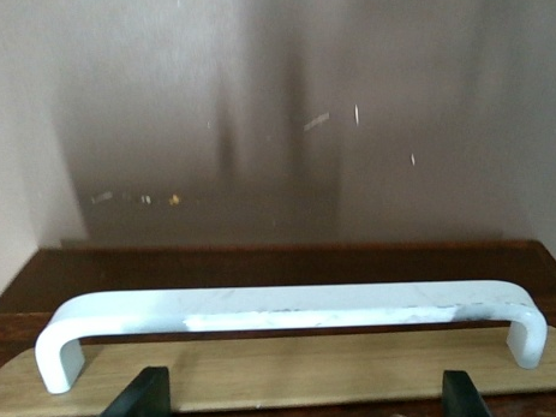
- Which way is the white loop handle at (296, 309) from the fingertips, left or right, and how far? Measure in mm.
= 2 to the left
- Tell me the up/down offset of the white loop handle at (296, 309) relative to the end effector's line of sight in the wrist image. Measure in mm.
= 31 up
